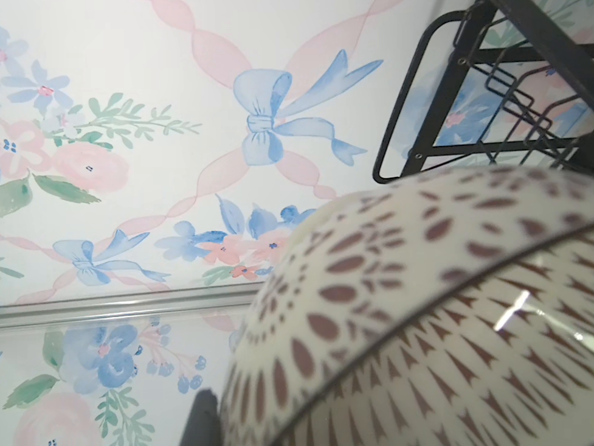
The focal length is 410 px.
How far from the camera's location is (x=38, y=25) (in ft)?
1.04

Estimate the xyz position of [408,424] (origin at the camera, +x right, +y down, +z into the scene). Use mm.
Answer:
(33, 58, 143)

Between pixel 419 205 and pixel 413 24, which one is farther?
pixel 413 24

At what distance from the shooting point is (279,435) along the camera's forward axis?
6.1 centimetres

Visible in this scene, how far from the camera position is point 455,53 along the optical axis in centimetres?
30.7

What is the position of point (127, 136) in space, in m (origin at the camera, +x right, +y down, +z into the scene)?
(-0.197, -0.093, 0.440)

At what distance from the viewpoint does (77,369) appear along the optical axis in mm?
686

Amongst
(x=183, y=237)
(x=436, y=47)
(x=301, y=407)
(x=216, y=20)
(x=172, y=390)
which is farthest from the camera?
(x=172, y=390)

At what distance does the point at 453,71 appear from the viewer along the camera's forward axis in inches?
12.52

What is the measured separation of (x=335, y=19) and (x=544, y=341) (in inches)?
12.47

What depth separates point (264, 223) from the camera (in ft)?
2.08

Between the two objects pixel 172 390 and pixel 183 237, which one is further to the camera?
pixel 172 390

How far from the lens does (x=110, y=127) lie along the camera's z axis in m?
0.42

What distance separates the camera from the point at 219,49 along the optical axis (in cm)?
37.4

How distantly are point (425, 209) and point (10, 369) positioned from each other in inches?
32.61

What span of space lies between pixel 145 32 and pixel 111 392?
1.885 feet

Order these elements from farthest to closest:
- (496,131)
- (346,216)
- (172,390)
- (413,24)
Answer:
(172,390)
(496,131)
(413,24)
(346,216)

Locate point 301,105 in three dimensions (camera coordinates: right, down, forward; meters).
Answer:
(0.001, -0.123, 0.451)

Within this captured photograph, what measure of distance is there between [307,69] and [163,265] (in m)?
0.42

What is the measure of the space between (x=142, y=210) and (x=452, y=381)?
0.50 metres

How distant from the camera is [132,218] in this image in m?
0.56

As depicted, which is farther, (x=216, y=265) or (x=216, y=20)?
(x=216, y=265)

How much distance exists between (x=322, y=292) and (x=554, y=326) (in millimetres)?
95
